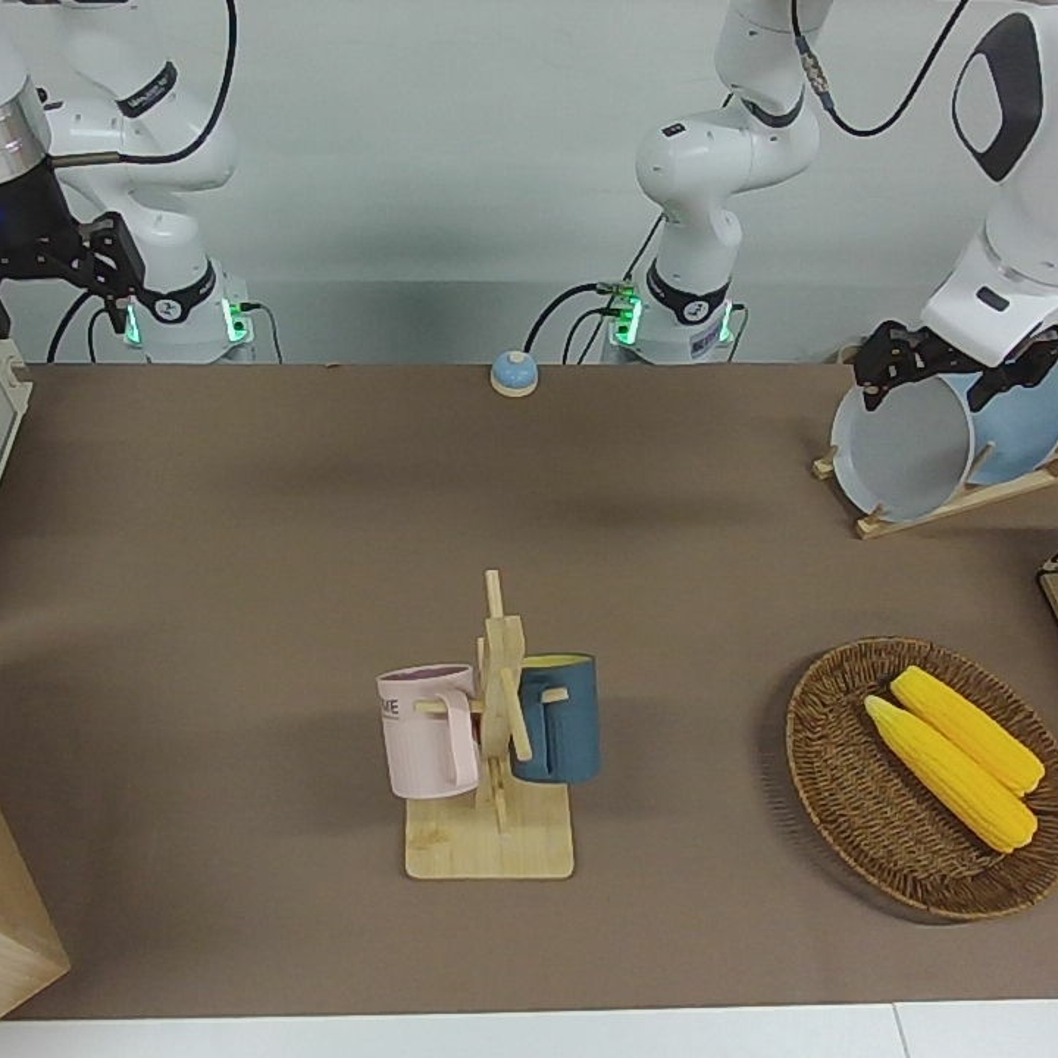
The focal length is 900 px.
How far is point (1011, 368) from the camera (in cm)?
77.9
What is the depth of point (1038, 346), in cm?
74.1
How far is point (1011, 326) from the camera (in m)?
0.625
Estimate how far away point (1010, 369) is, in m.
0.779
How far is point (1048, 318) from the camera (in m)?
0.635
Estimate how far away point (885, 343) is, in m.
0.744
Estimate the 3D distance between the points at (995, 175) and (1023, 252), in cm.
5.7
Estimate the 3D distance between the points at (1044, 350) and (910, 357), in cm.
9.7
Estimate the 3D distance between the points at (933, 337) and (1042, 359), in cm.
10.2
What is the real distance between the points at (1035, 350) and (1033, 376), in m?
0.035
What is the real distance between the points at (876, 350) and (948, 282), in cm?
11.9
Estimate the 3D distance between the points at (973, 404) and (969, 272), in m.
0.218
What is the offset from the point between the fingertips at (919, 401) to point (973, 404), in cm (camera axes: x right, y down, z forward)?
4.4, 0.4, -1.1
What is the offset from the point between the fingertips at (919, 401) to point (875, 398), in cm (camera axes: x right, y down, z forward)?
-4.9, 0.0, -1.8
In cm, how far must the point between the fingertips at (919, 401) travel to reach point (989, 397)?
5.6
